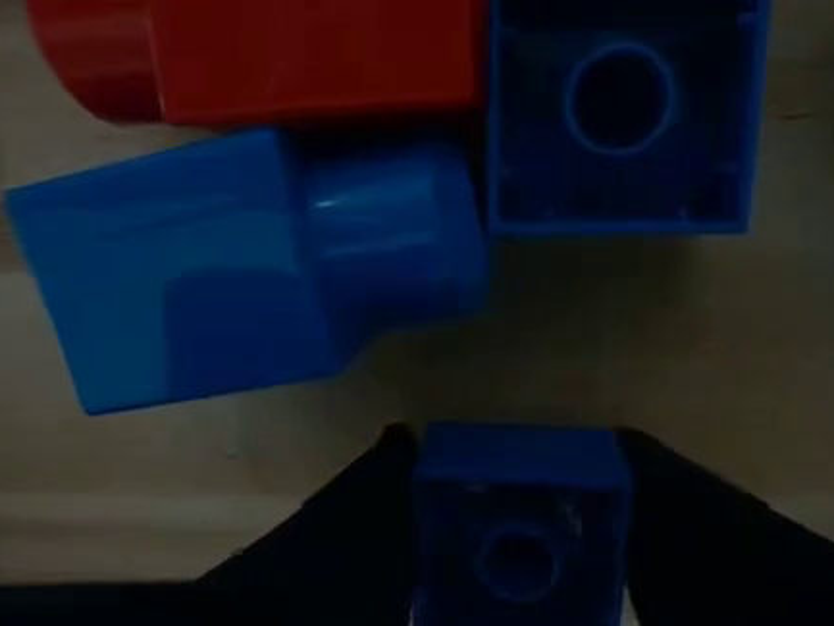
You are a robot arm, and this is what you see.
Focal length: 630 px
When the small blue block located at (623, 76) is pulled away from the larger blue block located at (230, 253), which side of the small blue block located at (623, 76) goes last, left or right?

Left

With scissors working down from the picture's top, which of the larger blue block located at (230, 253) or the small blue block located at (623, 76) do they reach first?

The small blue block

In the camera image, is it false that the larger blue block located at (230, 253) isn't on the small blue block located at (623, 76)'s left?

Yes

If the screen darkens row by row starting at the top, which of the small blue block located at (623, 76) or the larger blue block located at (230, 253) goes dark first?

The small blue block

